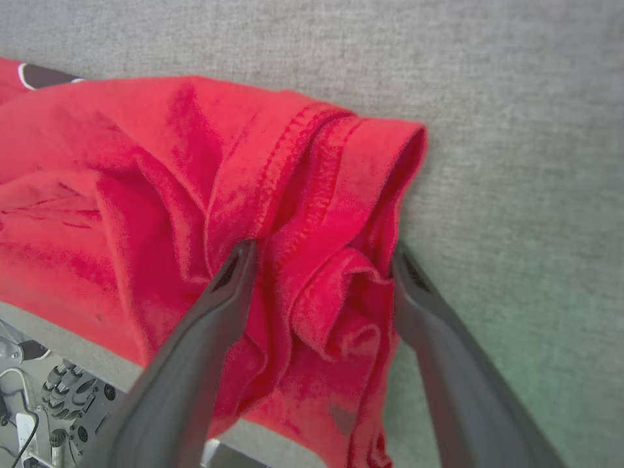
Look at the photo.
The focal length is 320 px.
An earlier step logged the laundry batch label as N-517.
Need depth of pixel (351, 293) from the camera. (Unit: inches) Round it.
4
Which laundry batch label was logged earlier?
N-517
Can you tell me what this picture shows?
A gripper's two dark fingers are at a crumpled red piece of fabric, possibly a garment, lying on a grey surface, with some cables and other items visible below at the lower left.
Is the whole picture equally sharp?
No, the dark fingers in the foreground look blurry while the middle of the picture is clearer.
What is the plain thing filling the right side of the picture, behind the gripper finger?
A grey, fabric-like surface
